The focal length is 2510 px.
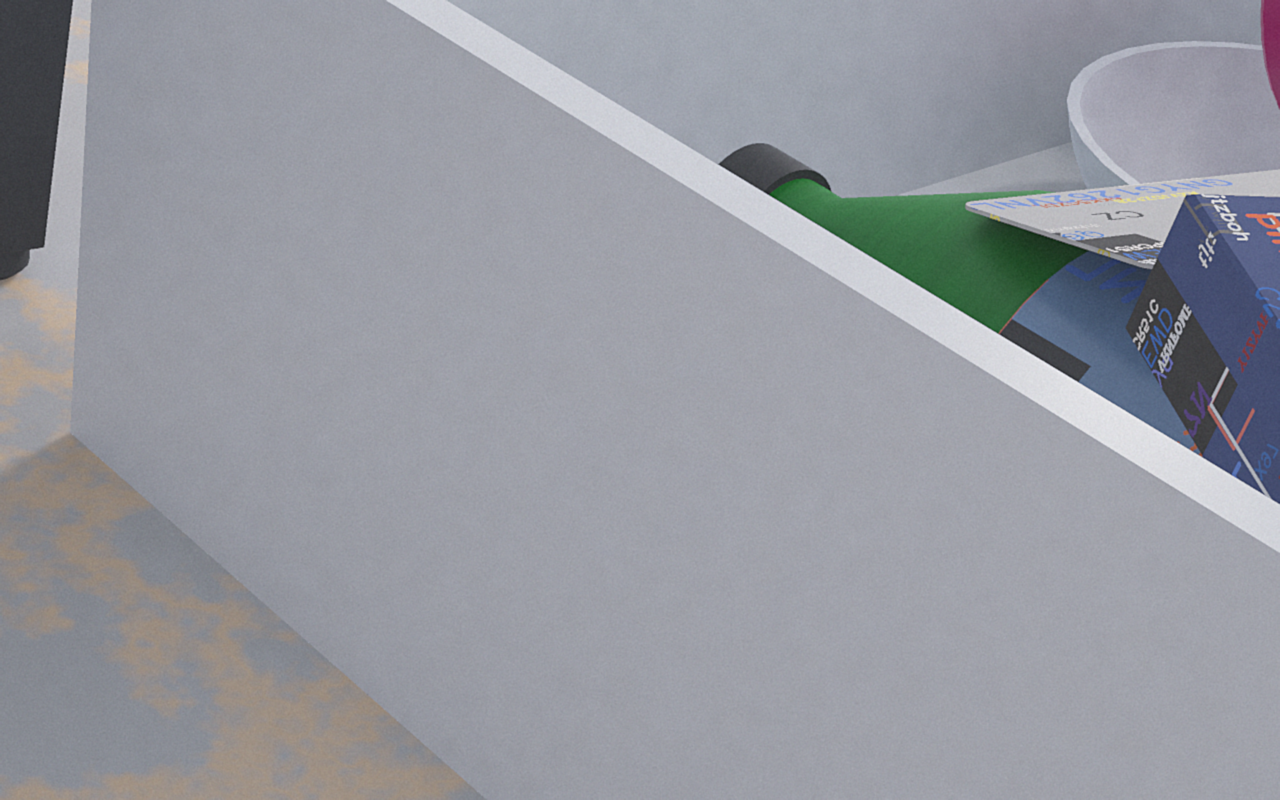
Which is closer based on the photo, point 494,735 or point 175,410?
point 494,735

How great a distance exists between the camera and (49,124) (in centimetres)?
49.8

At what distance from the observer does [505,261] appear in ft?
1.202

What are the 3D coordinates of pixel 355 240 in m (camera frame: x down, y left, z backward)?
(-0.025, 0.044, -0.393)

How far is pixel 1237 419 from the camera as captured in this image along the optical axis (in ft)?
1.203

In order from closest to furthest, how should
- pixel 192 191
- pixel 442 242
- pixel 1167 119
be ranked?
pixel 442 242 < pixel 192 191 < pixel 1167 119

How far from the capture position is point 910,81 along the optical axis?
59.7 centimetres

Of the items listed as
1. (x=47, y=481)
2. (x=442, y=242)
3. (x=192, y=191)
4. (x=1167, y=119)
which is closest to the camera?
(x=442, y=242)

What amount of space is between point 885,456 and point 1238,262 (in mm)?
79

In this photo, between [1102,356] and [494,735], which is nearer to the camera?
[494,735]

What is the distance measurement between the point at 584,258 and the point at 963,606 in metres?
0.076

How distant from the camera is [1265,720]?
286 mm

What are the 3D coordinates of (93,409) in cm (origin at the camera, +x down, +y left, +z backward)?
(0.2, 10.2, -46.8)

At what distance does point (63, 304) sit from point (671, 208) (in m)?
0.217

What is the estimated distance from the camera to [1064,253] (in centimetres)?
44.7

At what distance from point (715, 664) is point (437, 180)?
0.272 ft

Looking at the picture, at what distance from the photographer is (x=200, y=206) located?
42.3 centimetres

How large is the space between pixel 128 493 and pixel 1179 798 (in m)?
0.230

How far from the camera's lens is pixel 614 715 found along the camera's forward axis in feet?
1.231

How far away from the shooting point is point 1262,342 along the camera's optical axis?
14.20 inches

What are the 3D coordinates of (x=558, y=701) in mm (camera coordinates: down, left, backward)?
(46, 12, -385)

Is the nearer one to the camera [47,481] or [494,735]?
[494,735]
